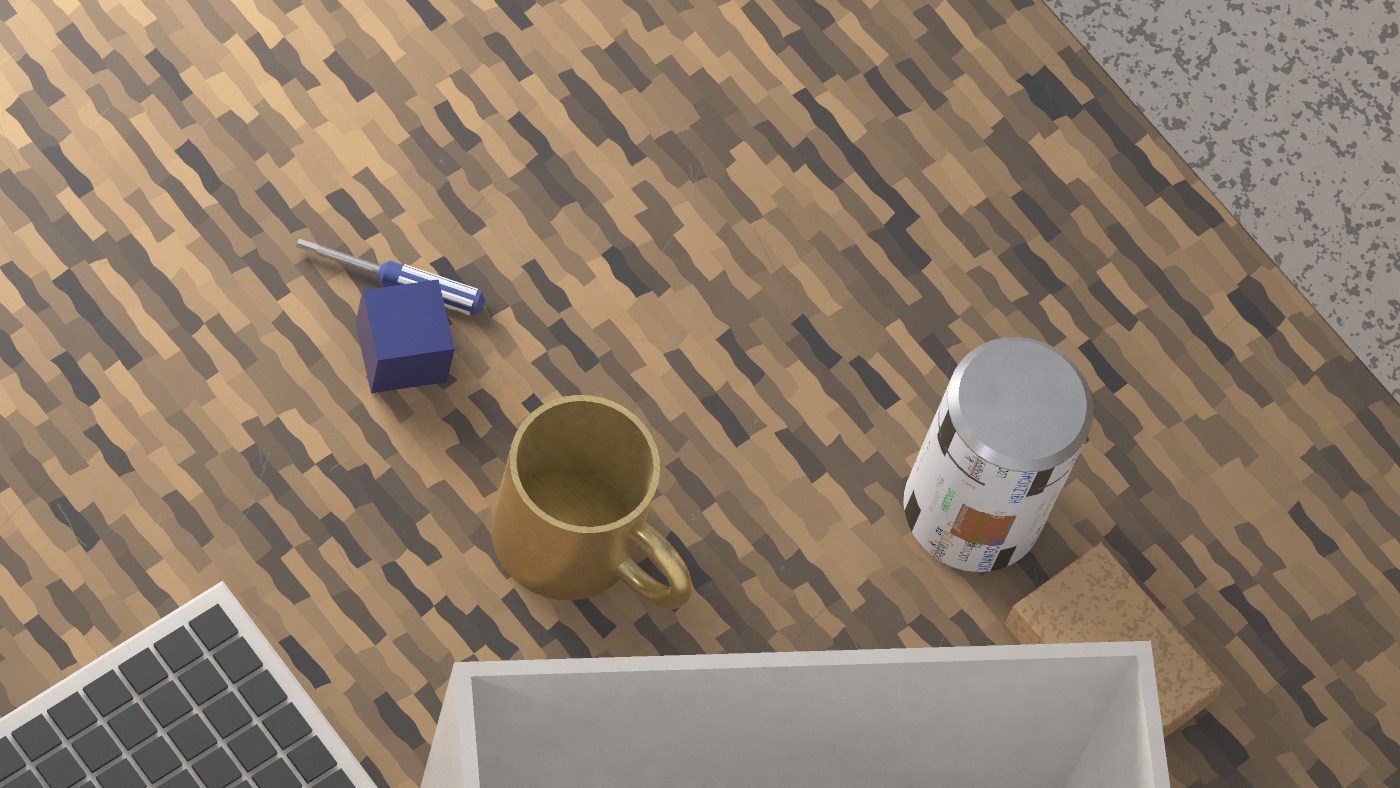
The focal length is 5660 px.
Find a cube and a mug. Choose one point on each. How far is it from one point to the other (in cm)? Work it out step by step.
Cube: pixel (404, 336), depth ≈ 257.9 cm
Mug: pixel (583, 505), depth ≈ 259.1 cm
Difference in the image plane ≈ 11.2 cm
Depth difference = 259.1 - 257.9 = 1.2 cm
Distance = √(difference in the image plane² + depth difference²) = √(11.2² + 1.2²) = 11.3 cm
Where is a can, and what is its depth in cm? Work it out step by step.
Location: (997, 454)
Opposite edges: (930, 426), (1064, 483)
Size in pixels = √((1064 - 930)² + (483 - 426)²) = 146 px
True size ≈ 6.5 cm
Depth = focal length · true size / size in pixels = 5660 · 6.5 / 146 = 252.0 cm
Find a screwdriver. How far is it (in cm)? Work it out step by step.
Location: (406, 275)
Opposite edges: (297, 242), (483, 305)
Size in pixels = √((483 - 297)² + (305 - 242)²) = 196 px
True size ≈ 9.2 cm
Depth = focal length · true size / size in pixels = 5660 · 9.2 / 196 = 265.7 cm
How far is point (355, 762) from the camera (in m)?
2.511
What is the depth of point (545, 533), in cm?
251.6
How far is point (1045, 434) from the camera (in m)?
2.507
